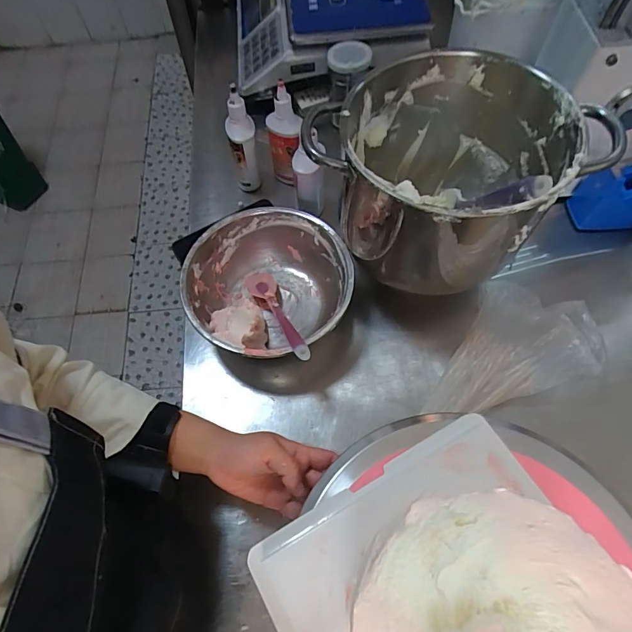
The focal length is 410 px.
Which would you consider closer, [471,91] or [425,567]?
[425,567]

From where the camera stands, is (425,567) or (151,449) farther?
(151,449)

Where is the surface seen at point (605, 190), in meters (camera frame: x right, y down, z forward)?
(0.379, -0.163, 0.578)

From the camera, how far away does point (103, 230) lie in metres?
1.597

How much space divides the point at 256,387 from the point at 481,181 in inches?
16.10

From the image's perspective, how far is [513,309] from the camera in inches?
20.39

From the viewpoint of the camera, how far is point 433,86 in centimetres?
50.6

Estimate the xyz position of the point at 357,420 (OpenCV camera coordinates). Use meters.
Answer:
(0.050, 0.129, 0.499)

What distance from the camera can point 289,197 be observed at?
26.98 inches

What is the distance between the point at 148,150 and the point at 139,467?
1.725 m

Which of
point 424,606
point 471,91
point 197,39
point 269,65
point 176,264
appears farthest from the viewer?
point 176,264

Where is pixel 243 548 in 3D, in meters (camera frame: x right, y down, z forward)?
(-0.081, 0.258, 0.433)

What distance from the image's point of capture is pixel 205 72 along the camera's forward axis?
3.119 feet

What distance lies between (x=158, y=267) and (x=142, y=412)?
126.6 cm

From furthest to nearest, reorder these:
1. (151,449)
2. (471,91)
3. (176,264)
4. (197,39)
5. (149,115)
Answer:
1. (149,115)
2. (176,264)
3. (197,39)
4. (471,91)
5. (151,449)

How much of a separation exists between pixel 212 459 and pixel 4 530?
0.658 ft

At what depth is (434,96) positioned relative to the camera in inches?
20.41

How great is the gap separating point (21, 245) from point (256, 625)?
1.718m

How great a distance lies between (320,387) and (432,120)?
36.6 centimetres

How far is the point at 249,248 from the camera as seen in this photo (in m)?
0.578

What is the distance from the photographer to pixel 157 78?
1930mm

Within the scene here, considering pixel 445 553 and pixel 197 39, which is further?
pixel 197 39

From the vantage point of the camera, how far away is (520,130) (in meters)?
0.497
